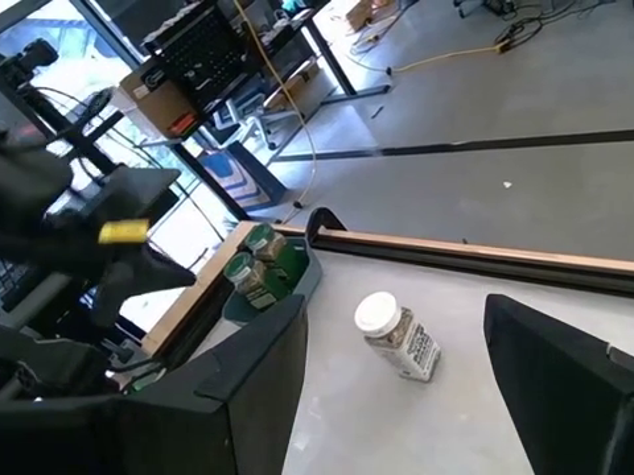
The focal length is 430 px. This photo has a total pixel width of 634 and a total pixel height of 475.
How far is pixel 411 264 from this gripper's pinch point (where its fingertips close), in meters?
0.483

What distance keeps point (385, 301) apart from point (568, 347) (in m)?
0.342

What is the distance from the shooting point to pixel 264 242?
63.0cm

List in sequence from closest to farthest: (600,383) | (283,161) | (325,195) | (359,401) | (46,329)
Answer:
1. (600,383)
2. (359,401)
3. (46,329)
4. (325,195)
5. (283,161)

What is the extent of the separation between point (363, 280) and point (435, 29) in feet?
12.440

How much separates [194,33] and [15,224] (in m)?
2.143

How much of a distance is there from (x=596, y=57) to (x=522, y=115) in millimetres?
529

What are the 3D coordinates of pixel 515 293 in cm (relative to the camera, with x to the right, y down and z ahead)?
(22.0, 6.2, 45.5)

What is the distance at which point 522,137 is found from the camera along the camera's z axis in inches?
80.31

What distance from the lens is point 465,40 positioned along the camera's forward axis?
3.230 m

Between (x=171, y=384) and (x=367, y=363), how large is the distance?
469 millimetres

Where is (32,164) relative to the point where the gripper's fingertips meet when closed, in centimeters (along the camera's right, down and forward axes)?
(-25.5, -7.9, 27.0)

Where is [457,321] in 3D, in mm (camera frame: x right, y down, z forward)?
(161, 96, 475)

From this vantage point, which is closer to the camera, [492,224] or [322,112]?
[492,224]

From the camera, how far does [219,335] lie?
0.722 meters

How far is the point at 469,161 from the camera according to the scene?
84.95 inches

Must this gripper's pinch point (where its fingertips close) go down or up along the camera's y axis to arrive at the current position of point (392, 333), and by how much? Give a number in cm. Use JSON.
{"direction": "down", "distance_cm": 7.1}

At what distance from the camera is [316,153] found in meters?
3.291

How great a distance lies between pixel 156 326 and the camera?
0.826 metres

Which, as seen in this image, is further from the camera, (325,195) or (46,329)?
(325,195)

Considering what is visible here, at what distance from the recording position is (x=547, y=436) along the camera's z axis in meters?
0.074

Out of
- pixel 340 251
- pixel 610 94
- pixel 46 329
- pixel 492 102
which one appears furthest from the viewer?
pixel 492 102

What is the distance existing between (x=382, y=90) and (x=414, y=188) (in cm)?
142.4

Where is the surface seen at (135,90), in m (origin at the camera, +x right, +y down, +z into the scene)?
(-0.920, -0.753, 2.285)

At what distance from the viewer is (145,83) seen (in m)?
2.299

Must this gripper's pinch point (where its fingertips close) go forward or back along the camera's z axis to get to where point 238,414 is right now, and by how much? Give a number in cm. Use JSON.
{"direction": "back", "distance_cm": 4.4}

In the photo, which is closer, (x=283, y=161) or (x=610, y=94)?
(x=610, y=94)
